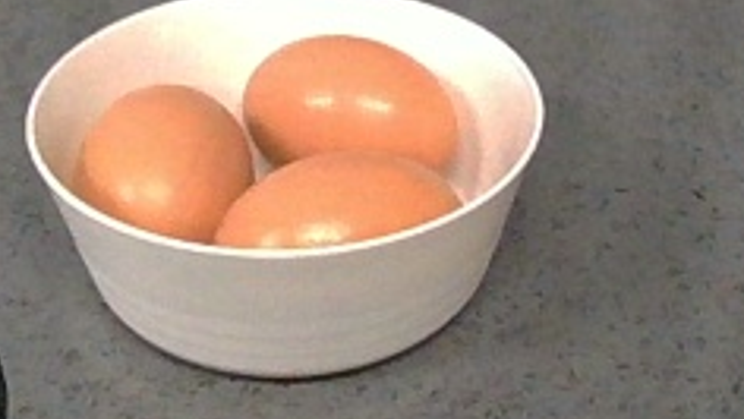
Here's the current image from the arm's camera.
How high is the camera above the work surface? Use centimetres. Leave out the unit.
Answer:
19.6
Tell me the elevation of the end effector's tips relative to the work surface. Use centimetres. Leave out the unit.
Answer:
12.6
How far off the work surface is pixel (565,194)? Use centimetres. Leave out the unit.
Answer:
0.0
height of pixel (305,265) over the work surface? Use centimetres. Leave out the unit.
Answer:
4.4
